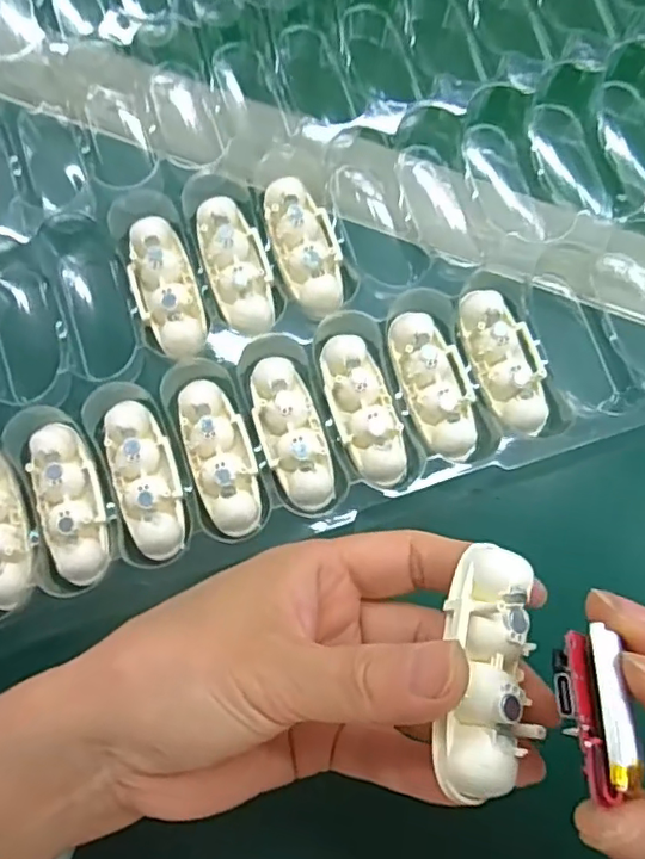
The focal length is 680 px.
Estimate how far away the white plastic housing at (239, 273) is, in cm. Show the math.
Edges: (212, 197), (258, 335)
Actual size ≈ 6.2 cm
Size in pixels = √((258 - 212)² + (335 - 197)²) = 145 px
Depth = focal length · actual size / size in pixels = 680 · 6.2 / 145 = 29.1 cm
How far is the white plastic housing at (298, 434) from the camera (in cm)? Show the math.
Edges: (266, 357), (318, 511)
Actual size ≈ 6.5 cm
Size in pixels = √((318 - 266)² + (511 - 357)²) = 163 px
Depth = focal length · actual size / size in pixels = 680 · 6.5 / 163 = 27.1 cm
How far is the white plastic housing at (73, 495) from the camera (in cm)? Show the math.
Edges: (48, 423), (90, 586)
Actual size ≈ 6.6 cm
Size in pixels = √((90 - 48)² + (586 - 423)²) = 168 px
Depth = focal length · actual size / size in pixels = 680 · 6.6 / 168 = 26.7 cm
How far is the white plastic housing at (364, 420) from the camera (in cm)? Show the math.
Edges: (334, 335), (393, 487)
Actual size ≈ 6.6 cm
Size in pixels = √((393 - 334)² + (487 - 335)²) = 163 px
Depth = focal length · actual size / size in pixels = 680 · 6.6 / 163 = 27.5 cm
